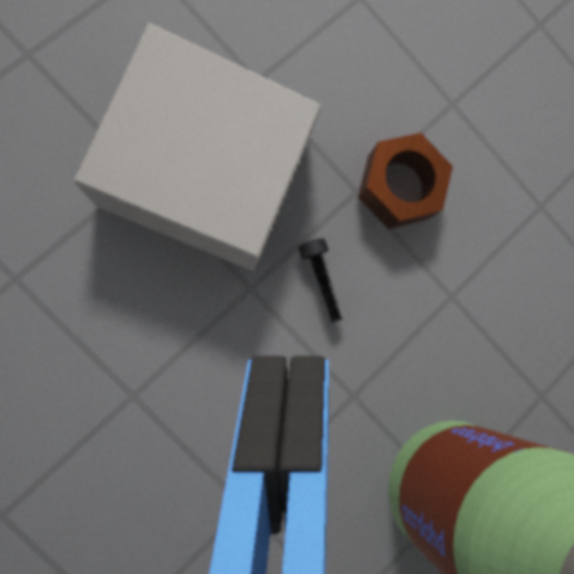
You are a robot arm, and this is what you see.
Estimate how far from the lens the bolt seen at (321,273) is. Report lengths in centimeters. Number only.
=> 22.5
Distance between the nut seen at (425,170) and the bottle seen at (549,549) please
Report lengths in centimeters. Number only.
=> 15.1
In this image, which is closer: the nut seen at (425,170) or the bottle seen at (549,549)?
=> bottle
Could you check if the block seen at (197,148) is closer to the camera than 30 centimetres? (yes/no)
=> yes
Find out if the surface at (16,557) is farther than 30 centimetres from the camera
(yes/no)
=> no
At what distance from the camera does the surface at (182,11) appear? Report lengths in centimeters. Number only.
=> 23.9
